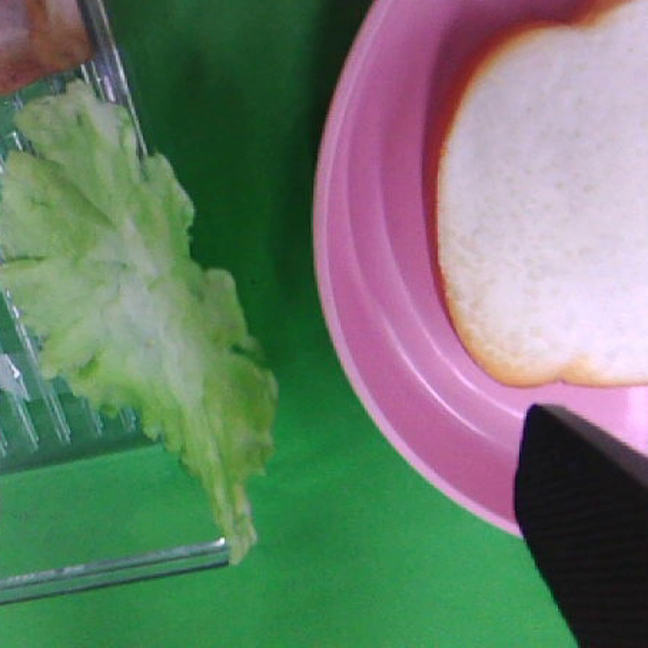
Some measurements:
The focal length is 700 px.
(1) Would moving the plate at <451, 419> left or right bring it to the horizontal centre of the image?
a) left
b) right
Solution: a
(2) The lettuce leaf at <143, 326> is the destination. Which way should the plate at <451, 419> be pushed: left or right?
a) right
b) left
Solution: b
